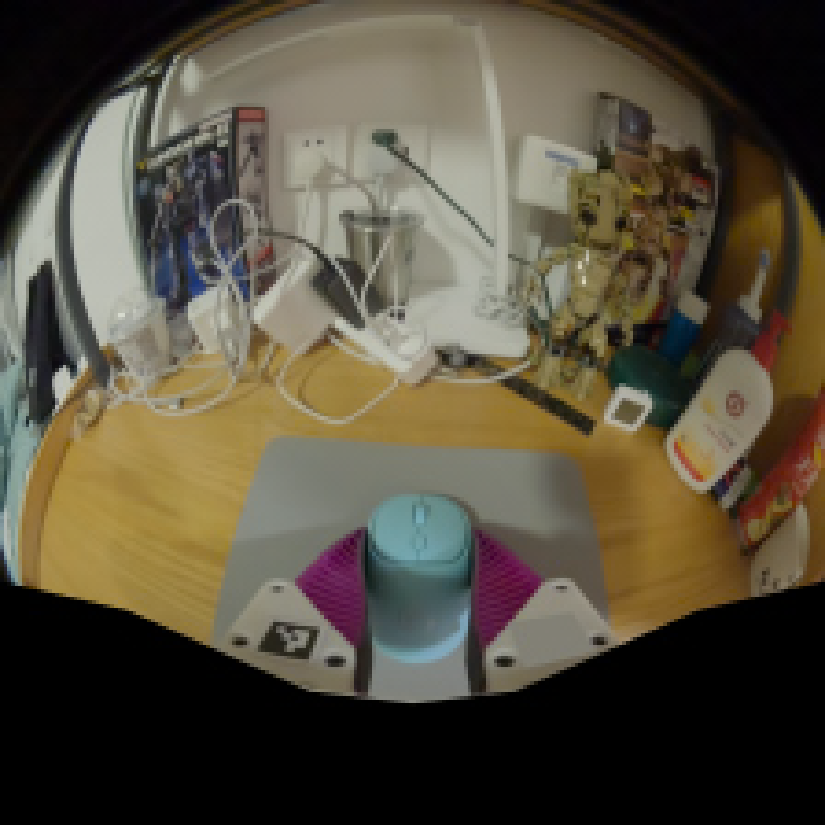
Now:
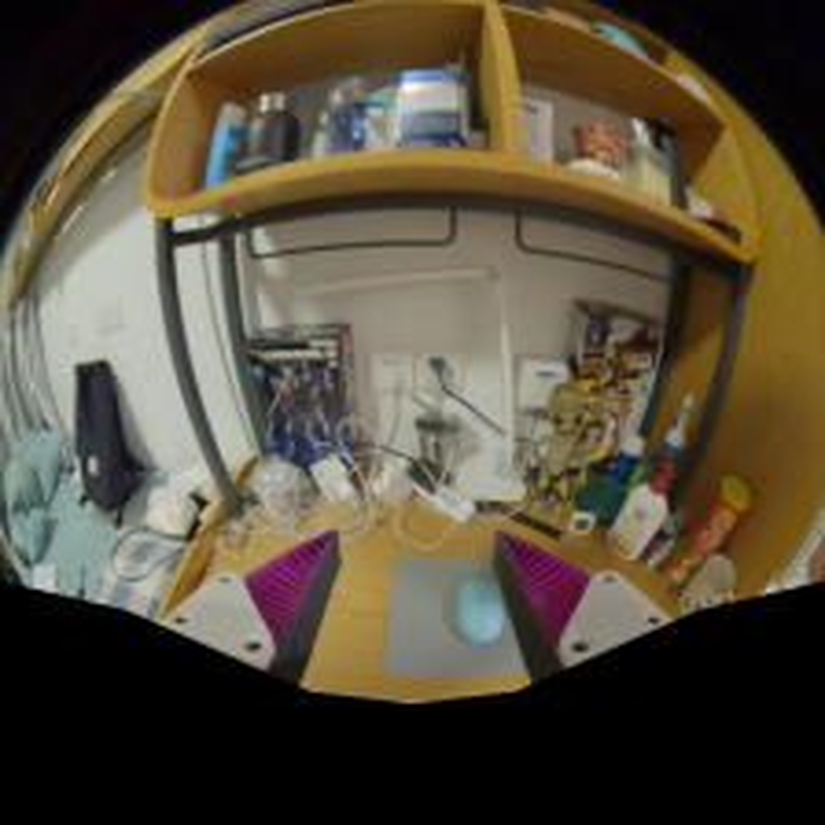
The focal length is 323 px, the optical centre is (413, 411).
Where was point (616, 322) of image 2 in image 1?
[659, 123]
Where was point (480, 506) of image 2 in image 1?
[445, 357]
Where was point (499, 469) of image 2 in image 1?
[483, 304]
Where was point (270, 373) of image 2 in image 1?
[154, 183]
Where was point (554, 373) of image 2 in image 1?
[574, 161]
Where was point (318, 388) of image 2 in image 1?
[204, 182]
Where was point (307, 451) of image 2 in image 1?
[193, 284]
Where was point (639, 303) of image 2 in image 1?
[679, 137]
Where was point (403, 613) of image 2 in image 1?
[257, 557]
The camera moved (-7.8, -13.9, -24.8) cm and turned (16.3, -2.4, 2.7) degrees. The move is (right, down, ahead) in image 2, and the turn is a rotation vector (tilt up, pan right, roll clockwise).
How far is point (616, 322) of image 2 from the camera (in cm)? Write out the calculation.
In image 1: (659, 123)
Lens distortion: too large to triangulate
Depth: about 46.1 cm
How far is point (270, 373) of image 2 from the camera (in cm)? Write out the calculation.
In image 1: (154, 183)
Lens distortion: too large to triangulate
Depth: about 54.6 cm
